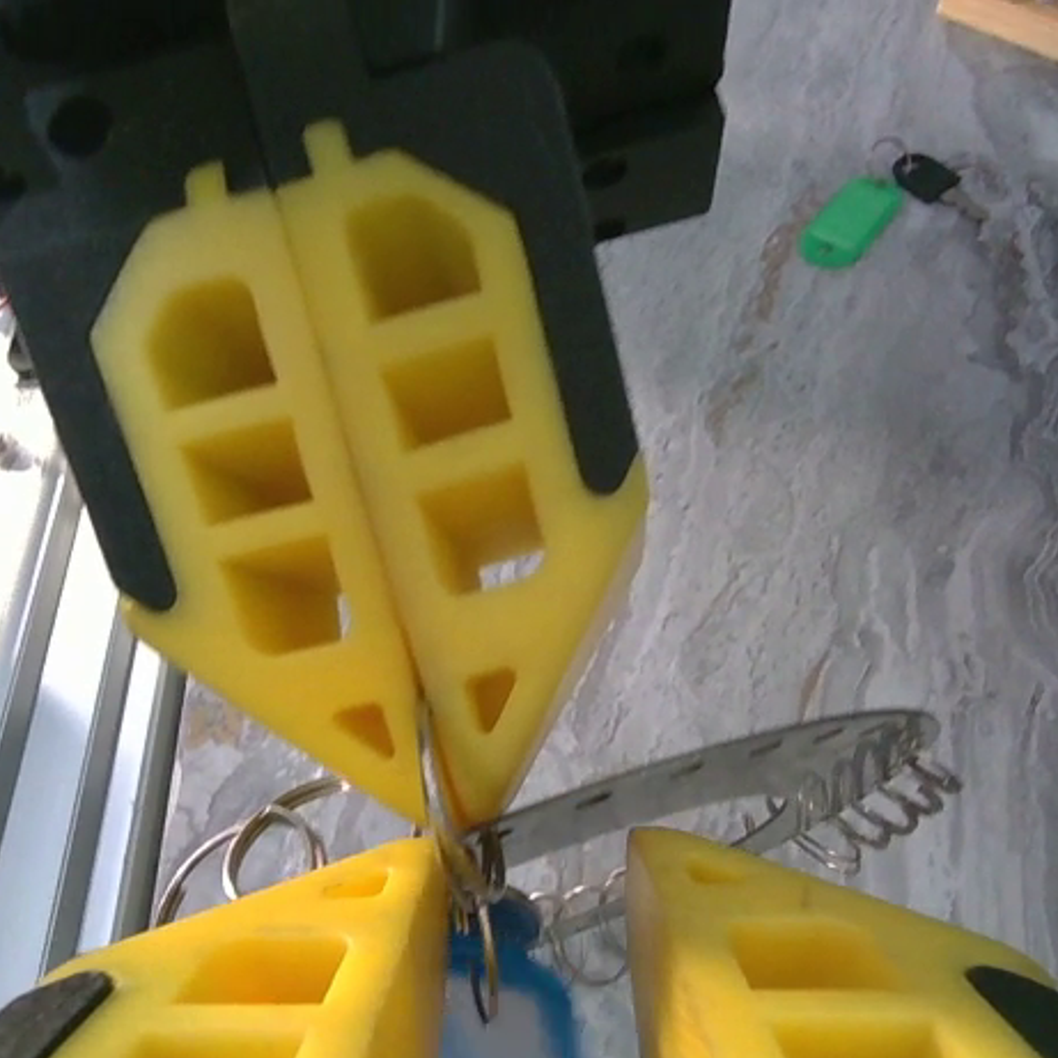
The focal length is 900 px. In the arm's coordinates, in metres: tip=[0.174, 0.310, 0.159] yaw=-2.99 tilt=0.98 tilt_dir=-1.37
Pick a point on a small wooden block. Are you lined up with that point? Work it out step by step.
Small wooden block: at (1047, 30)
Going straight down, the gripper lands at: (586, 987)
Offset right in the image ≈ 0.197 m
Offset up in the image ≈ 0.330 m
Image right, in the arm's axes = (cos(yaw), sin(yaw)) = (cos(-2.99), sin(-2.99)) = (-0.989, -0.151)
Image up, in the arm's axes = (-sin(yaw), cos(yaw)) = (0.151, -0.989)
Move = offset right * image right + offset up * image up = 0.197 * (-0.989, -0.151) + 0.330 * (0.151, -0.989) = (-0.145, -0.356) m
Goal = tip + move = (0.174, 0.310) + (-0.145, -0.356) = (0.029, -0.046) m
Distance to move = sqrt((-0.145)^2 + (-0.356)^2) = 0.384 m
Lined up (within 0.02 m)? 0.384 >= 0.02, so no
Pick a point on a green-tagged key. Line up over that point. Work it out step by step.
Green-tagged key: at (864, 205)
Going straight down, the gripper lands at: (586, 987)
Offset right in the image ≈ 0.113 m
Offset up in the image ≈ 0.251 m
Image right, in the arm's axes = (cos(yaw), sin(yaw)) = (cos(-2.99), sin(-2.99)) = (-0.989, -0.151)
Image up, in the arm's axes = (-sin(yaw), cos(yaw)) = (0.151, -0.989)
Move = offset right * image right + offset up * image up = 0.113 * (-0.989, -0.151) + 0.251 * (0.151, -0.989) = (-0.074, -0.265) m
Goal = tip + move = (0.174, 0.310) + (-0.074, -0.265) = (0.100, 0.045) m
Distance to move = sqrt((-0.074)^2 + (-0.265)^2) = 0.275 m
Lined up to begin with (within 0.02 m)? 0.275 >= 0.02, so no
